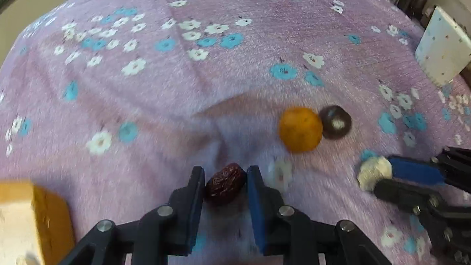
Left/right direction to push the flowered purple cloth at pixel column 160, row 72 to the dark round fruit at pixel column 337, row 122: right.
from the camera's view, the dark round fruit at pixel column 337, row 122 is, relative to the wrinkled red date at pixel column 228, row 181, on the right.
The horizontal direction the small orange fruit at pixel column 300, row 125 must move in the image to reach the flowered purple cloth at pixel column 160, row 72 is left.
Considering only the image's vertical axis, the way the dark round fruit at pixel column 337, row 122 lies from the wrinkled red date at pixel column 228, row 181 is up.
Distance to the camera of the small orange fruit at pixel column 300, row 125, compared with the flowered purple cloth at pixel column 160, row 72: closer.
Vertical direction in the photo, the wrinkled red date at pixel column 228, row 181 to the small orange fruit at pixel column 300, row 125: up.
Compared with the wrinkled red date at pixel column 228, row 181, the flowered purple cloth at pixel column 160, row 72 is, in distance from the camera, farther.
